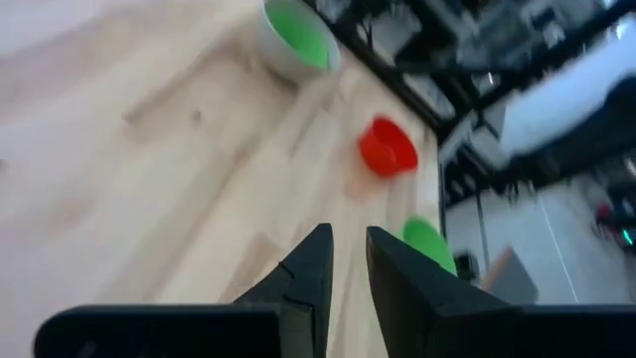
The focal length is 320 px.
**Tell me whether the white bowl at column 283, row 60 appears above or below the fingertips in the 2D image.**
Above

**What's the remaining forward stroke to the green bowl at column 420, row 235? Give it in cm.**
~31.6 cm

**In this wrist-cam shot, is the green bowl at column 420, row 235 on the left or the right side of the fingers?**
Right

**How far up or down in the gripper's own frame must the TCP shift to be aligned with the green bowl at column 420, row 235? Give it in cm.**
Down: 17.6 cm

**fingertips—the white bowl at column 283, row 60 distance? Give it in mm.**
~366 mm

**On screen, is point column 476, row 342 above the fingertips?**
No

